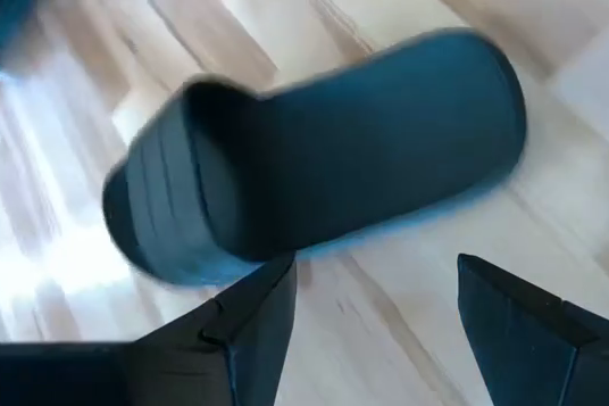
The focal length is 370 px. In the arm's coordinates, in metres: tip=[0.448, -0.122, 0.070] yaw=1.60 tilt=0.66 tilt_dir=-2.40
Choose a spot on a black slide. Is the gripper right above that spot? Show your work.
Black slide: at (253, 175)
Where the gripper would land: (442, 265)
Offset right in the picture ≈ -0.088 m
Offset up in the picture ≈ 0.046 m
Picture right, in the arm's axes = (cos(yaw), sin(yaw)) = (cos(1.60), sin(1.60)) = (-0.029, 1.000)
Picture up, in the arm's axes = (-sin(yaw), cos(yaw)) = (-1.000, -0.029)
Move = offset right × picture right + offset up × picture up = -0.088 × (-0.029, 1.000) + 0.046 × (-1.000, -0.029) = (-0.043, -0.089) m
Target = tip + move = (0.448, -0.122) + (-0.043, -0.089) = (0.405, -0.211) m
Length of the move = √((-0.043)² + (-0.089)²) = 0.099 m
Lined up (within 0.02 m)? 0.099 ≥ 0.02, so no
